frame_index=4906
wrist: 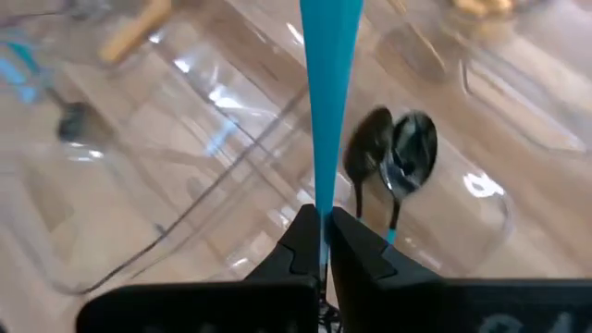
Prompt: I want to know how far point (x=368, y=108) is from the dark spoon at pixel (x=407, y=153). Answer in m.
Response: I'd say 0.056 m.

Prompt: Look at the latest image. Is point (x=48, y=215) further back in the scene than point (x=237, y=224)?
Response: yes

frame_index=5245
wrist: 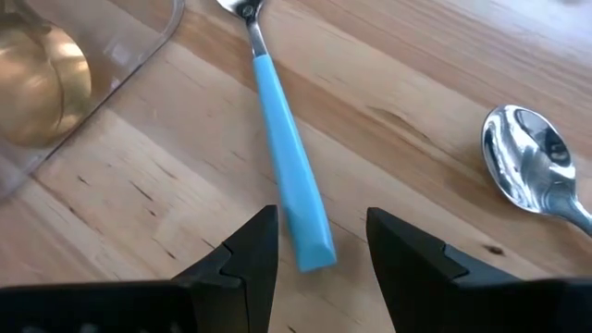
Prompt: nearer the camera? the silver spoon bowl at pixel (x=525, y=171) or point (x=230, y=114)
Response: The silver spoon bowl at pixel (x=525, y=171), it seems.

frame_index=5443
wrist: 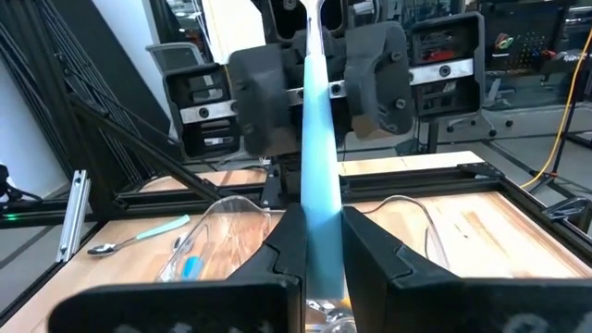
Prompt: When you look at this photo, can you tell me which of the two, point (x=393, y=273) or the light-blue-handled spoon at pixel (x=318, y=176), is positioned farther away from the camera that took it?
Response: The light-blue-handled spoon at pixel (x=318, y=176) is further away.

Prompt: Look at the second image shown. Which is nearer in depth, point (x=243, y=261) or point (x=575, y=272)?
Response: It looks like point (x=243, y=261) is nearer.

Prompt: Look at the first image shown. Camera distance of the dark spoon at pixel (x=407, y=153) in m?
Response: About 0.234 m.

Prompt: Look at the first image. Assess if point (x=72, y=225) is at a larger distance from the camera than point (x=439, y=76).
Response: yes

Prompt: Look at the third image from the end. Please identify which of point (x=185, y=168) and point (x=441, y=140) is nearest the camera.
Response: Point (x=441, y=140) is in front.

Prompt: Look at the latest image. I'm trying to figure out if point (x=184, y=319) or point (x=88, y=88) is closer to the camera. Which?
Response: Closer: point (x=184, y=319)

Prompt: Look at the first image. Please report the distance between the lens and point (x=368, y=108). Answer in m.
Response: Close to 0.264 m.

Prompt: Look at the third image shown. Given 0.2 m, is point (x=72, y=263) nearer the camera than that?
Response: no

